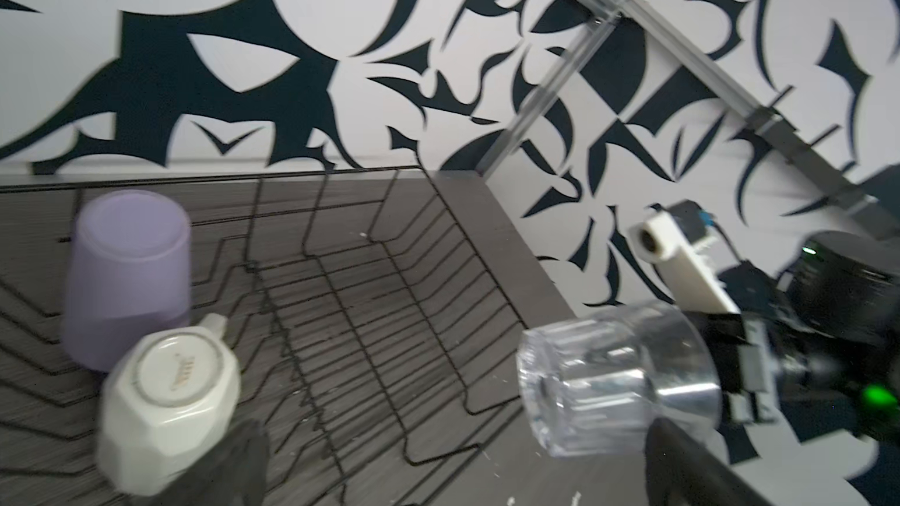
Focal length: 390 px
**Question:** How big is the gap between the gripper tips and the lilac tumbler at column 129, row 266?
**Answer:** roughly 25.2 centimetres

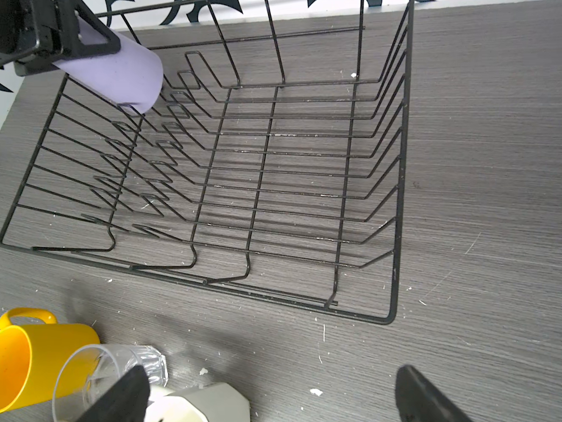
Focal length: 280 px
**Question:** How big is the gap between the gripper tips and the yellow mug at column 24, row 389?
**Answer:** roughly 34.3 centimetres

